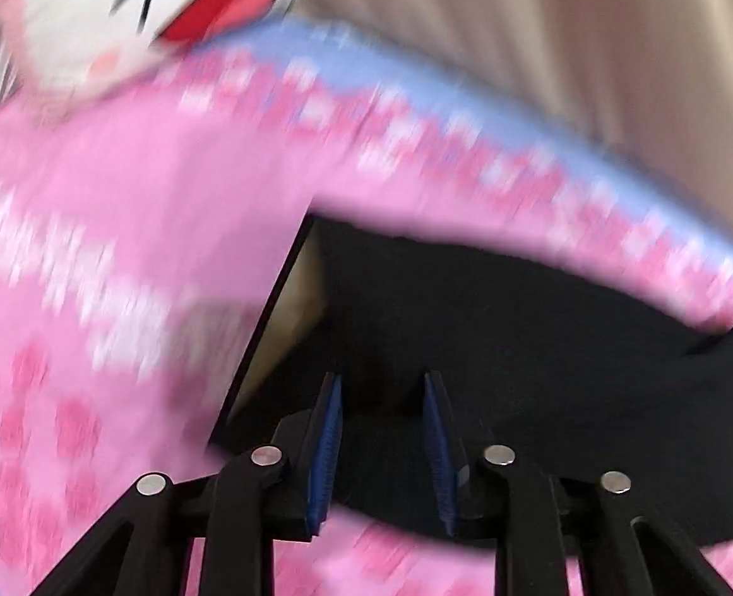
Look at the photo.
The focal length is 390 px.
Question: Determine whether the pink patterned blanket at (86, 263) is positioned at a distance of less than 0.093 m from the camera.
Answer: No

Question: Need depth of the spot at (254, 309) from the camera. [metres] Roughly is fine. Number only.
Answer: 0.24

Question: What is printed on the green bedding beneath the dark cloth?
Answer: The bedding beneath the dark cloth is mainly pink rather than green, and it bears a white and darker pink pattern.

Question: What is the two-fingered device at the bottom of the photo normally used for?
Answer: Gripping and picking up objects.

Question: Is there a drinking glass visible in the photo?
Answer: No, there is not.

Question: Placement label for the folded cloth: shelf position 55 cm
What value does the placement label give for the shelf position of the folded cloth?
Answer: The placement label gives a shelf position of 55 cm.

